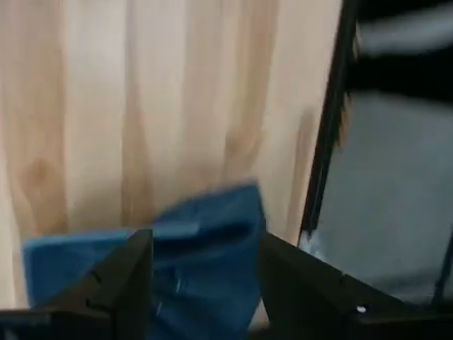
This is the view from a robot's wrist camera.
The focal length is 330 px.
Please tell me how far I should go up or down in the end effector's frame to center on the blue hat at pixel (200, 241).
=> Down by 6.6 cm
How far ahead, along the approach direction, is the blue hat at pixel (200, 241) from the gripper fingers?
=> ~12.1 cm
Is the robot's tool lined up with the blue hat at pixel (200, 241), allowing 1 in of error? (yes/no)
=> No
